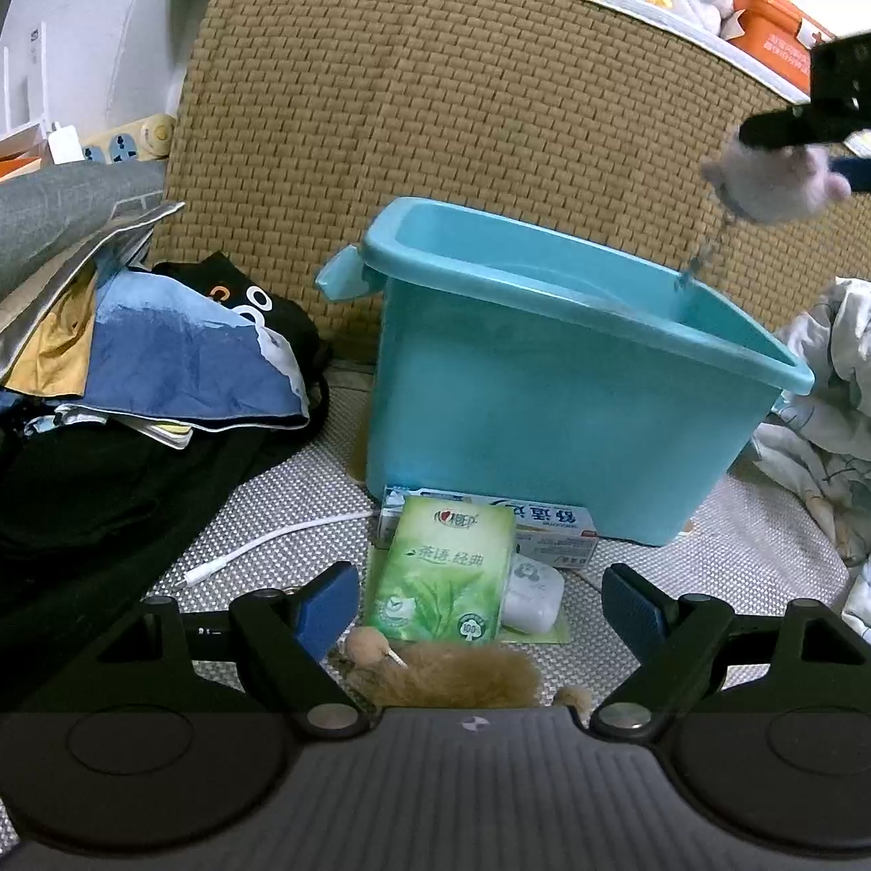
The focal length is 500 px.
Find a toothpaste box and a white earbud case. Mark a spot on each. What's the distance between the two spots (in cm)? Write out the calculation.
Toothpaste box: pixel (547, 526), depth ≈ 27.4 cm
White earbud case: pixel (534, 593), depth ≈ 23.5 cm
Gap across the image ≈ 2.9 cm
Depth gap = 27.4 - 23.5 = 3.9 cm
Straight-line distance = √(gap across the image² + depth gap²) = √(2.9² + 3.9²) = 4.9 cm
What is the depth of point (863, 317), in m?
0.33
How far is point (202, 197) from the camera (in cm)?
38.1
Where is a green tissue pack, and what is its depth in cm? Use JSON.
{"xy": [443, 567], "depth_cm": 21.2}
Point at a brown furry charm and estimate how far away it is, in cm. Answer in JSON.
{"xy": [447, 677], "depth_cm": 16.0}
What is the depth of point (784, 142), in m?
0.13
